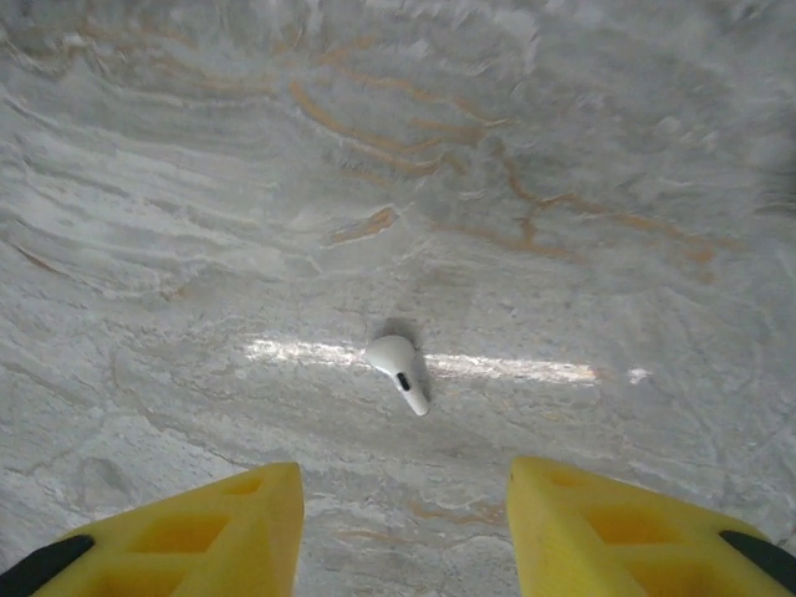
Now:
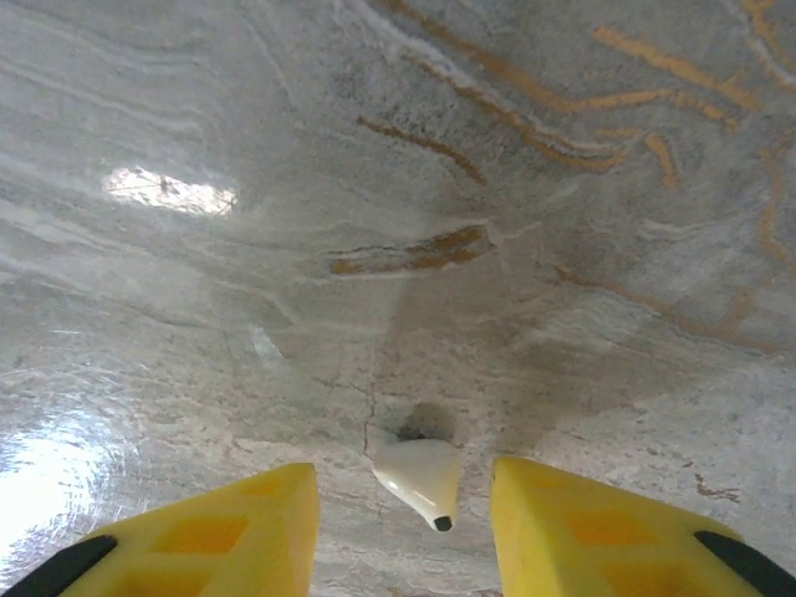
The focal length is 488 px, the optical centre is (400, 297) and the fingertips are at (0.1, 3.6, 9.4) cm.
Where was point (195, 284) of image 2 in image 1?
[278, 257]
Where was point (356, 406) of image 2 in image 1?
[357, 324]
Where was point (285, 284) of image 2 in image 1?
[314, 251]
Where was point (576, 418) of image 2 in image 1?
[476, 318]
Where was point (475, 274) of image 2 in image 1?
[395, 231]
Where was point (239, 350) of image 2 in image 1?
[297, 294]
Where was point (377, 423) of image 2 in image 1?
[370, 335]
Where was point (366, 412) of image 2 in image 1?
[362, 328]
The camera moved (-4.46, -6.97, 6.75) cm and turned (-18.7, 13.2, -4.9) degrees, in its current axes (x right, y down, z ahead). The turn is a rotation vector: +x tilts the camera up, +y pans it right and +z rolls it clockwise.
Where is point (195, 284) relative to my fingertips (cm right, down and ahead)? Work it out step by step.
Match in image 1: (278, 257)
Lens distortion: small
Without the rotation = (278, 257) rotated by (18.7, -13.2, 4.9) degrees = (142, 54)
Parallax in y = 54 - 284 = -230 px
Pixels from centre = 54 - 297 = -243 px
Depth = (focal length * move down - pixels from centre * move ahead) / parallax = (488 * (-6.97) - (-243) * 6.75) / (-230) = (-3401.36 - (-1640.25)) / (-230) = -1761.11 / (-230) = 7.7 cm
Right of the camera = (x - centre x) * depth / focal length = (195 - 400) * 7.7 / 488 = -3.2 cm
Down from the camera = (y - centre y) * depth / focal length = (284 - 297) * 7.7 / 488 = -0.2 cm
Offset = (right, down, depth) - fingertips = (-3.2, -0.2, 7.7) - (0.1, 3.6, 9.4) = (-3.3, -3.8, -1.7) cm
Is that point where the fingertips would close? no
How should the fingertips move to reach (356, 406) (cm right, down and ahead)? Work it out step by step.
Match in image 1: (357, 324)
Lens distortion: small
Without the rotation = (357, 324) rotated by (18.7, -13.2, 4.9) degrees = (239, 149)
Parallax in y = 149 - 406 = -257 px
Pixels from centre = 149 - 297 = -148 px
Depth = (focal length * move down - pixels from centre * move ahead) / parallax = (488 * (-6.97) - (-148) * 6.75) / (-257) = (-3401.36 - (-999)) / (-257) = -2402.36 / (-257) = 9.3 cm
Right of the camera = (x - centre x) * depth / focal length = (356 - 400) * 9.3 / 488 = -0.8 cm
Down from the camera = (y - centre y) * depth / focal length = (406 - 297) * 9.3 / 488 = 2.1 cm
Offset = (right, down, depth) - fingertips = (-0.8, 2.1, 9.3) - (0.1, 3.6, 9.4) = (-0.9, -1.5, -0.1) cm
Is that point where the fingertips would close? maybe
